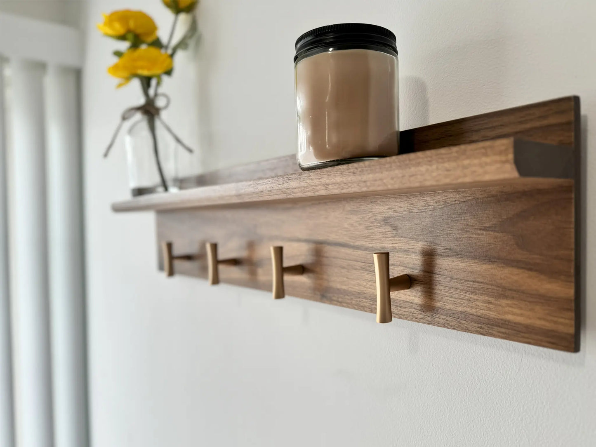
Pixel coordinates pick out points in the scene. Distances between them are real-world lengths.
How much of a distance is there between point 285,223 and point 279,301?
11 cm

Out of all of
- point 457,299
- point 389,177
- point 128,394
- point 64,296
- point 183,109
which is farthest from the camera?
point 64,296

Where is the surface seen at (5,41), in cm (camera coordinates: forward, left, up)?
(105, 65, 40)

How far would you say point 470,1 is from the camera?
1.28 feet

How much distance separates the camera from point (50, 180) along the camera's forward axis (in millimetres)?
1190

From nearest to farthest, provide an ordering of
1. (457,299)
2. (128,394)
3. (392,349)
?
1. (457,299)
2. (392,349)
3. (128,394)

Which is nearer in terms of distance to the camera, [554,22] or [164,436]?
[554,22]

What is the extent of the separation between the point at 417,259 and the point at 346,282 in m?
0.09

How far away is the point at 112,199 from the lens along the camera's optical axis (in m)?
1.04

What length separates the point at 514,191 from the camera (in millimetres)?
343

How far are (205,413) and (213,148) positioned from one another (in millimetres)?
416

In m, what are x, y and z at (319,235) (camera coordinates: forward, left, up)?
(0.51, -0.02, -0.01)

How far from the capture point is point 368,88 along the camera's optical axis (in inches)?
14.4

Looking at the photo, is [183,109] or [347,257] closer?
[347,257]

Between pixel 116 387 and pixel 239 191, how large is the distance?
0.80 m

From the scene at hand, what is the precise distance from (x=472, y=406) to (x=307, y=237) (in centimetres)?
23

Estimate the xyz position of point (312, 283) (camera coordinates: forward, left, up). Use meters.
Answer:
(0.52, -0.02, -0.07)

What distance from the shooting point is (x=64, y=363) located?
117 cm

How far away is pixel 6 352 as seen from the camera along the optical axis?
1.08 metres

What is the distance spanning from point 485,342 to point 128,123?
817mm

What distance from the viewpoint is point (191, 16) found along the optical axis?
744 mm

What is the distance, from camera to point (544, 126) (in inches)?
12.8

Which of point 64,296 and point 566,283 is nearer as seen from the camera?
point 566,283
